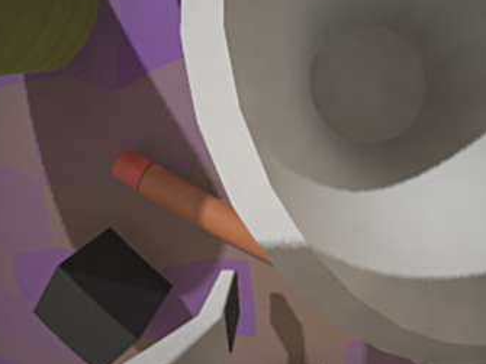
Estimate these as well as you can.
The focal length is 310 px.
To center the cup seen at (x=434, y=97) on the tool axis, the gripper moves 4.2 cm right and 6.3 cm up.
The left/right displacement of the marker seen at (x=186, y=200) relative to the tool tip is 4.5 cm left.
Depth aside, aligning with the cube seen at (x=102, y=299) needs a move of 7.4 cm left and 0.5 cm down.
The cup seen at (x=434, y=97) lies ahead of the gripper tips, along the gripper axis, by 1.7 cm.
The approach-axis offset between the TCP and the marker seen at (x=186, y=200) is 1.8 cm.
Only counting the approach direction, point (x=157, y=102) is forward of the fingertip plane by 3.1 cm.
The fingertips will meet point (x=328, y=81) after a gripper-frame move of 0.5 cm right, 6.7 cm up and 2.6 cm forward.
